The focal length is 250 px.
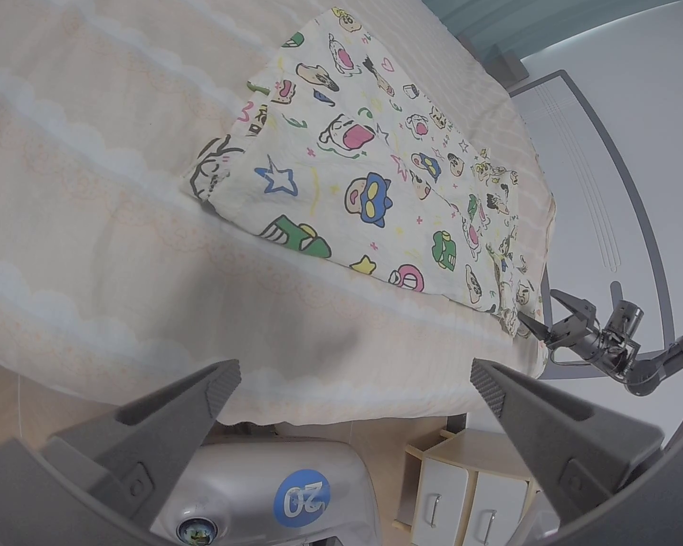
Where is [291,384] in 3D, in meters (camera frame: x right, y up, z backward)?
(-0.031, -0.070, -0.148)

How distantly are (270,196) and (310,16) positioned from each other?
0.251 meters

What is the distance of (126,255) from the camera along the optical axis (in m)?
0.094

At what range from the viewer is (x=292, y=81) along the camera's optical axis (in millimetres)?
152

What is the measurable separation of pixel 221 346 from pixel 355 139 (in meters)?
0.174

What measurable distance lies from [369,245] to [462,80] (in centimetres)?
80.2

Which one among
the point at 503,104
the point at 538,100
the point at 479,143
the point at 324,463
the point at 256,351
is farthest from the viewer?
the point at 538,100

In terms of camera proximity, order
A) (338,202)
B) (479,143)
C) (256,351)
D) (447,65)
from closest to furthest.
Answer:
(256,351), (338,202), (479,143), (447,65)

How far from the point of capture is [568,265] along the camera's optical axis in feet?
2.327

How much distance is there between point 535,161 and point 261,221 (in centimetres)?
87.9

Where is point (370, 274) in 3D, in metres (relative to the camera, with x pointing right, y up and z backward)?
(0.022, -0.001, -0.186)

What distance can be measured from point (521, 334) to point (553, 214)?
1.409 ft

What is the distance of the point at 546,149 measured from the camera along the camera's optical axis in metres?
0.818

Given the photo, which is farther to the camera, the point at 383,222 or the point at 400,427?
the point at 400,427

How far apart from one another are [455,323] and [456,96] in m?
0.554

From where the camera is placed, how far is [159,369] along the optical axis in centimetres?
10.3

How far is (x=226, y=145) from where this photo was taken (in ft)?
0.347

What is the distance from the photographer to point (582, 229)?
26.82 inches

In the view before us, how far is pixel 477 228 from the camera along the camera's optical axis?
36.9 centimetres

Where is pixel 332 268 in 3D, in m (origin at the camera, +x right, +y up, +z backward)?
(-0.006, 0.003, -0.169)

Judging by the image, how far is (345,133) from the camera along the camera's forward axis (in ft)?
0.577

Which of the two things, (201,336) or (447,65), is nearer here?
(201,336)

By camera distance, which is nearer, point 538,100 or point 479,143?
point 479,143
